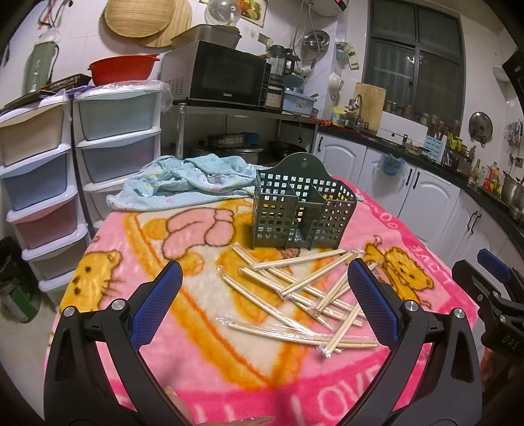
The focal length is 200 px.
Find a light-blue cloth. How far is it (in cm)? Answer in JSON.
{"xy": [166, 183], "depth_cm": 44.3}
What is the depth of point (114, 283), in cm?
22.2
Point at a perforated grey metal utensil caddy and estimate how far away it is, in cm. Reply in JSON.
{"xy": [313, 204], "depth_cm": 32.6}
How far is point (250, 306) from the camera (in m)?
0.245
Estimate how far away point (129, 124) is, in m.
0.551
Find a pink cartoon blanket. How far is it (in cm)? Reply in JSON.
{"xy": [230, 375], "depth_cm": 15.7}
